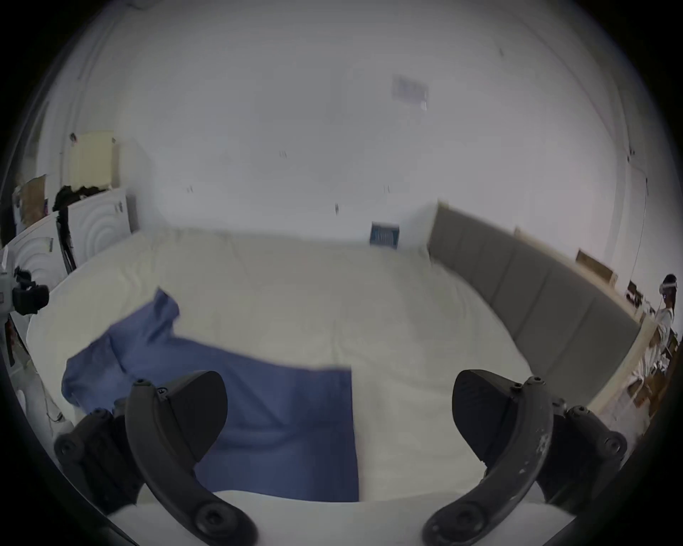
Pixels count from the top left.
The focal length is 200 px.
The camera depth at the spot at (436, 247) is 99.3 cm.
The spot at (187, 213) appears at a camera distance of 103.1 cm.
Depth comparison of the spot at (333, 336) and the spot at (211, 369): the farther is the spot at (333, 336).
From the viewpoint, the spot at (389, 311) is farther than the spot at (398, 441) by approximately 35.0 cm.
distance from the spot at (398, 441) to the spot at (211, 369) is roughly 38.4 cm
